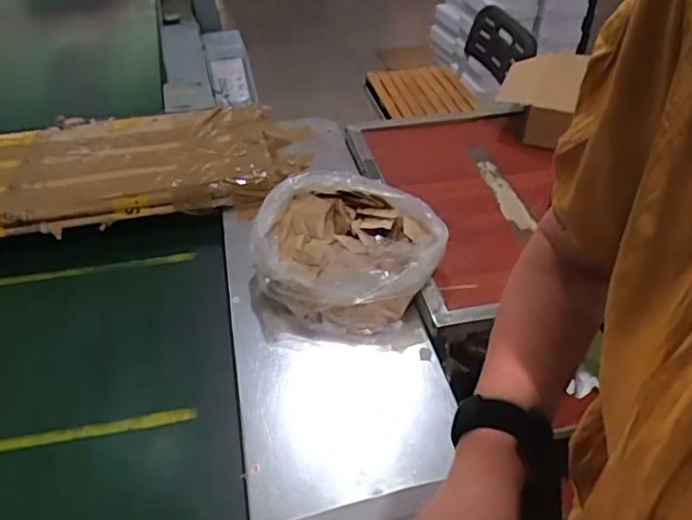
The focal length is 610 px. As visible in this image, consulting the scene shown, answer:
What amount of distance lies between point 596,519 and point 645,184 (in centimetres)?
16.5

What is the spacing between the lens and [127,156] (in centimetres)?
118.5

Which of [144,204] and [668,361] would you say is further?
[144,204]

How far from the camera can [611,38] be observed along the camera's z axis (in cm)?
32.3

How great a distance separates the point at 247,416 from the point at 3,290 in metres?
0.573

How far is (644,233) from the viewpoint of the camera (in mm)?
281

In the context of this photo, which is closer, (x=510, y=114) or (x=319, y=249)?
(x=319, y=249)

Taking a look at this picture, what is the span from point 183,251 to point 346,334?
37.4 centimetres

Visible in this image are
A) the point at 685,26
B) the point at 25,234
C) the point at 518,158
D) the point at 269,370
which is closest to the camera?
the point at 685,26

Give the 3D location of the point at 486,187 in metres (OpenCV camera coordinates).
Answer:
(0.259, -0.134, 1.131)

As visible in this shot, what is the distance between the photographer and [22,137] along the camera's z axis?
1.218 metres

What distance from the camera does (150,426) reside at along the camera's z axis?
806 millimetres

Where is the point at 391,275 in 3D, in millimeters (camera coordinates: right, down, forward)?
(64, 22, 849)

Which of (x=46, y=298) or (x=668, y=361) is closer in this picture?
(x=668, y=361)

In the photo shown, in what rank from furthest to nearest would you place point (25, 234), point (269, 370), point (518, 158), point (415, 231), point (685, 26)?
point (518, 158), point (25, 234), point (415, 231), point (269, 370), point (685, 26)

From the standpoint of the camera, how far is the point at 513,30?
170.6cm

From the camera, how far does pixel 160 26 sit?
172.7 cm

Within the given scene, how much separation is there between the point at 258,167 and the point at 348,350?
429mm

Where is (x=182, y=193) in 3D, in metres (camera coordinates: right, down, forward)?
(-0.293, -0.120, 1.099)

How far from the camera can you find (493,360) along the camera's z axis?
0.399m

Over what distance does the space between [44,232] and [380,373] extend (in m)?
0.649

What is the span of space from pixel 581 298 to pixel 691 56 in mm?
209

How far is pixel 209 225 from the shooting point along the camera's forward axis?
1.139m
